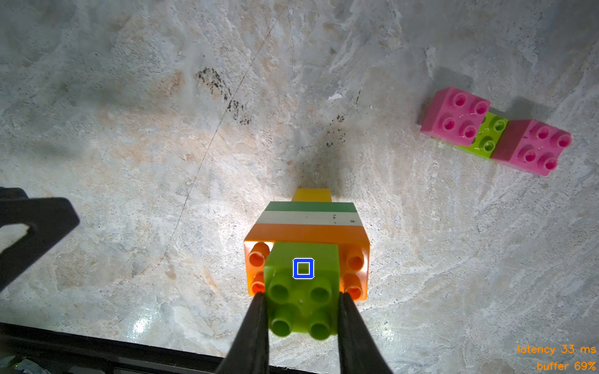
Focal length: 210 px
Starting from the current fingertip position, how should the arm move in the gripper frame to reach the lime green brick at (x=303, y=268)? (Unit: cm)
left by 0.1 cm, up by 2.2 cm and back by 0.1 cm

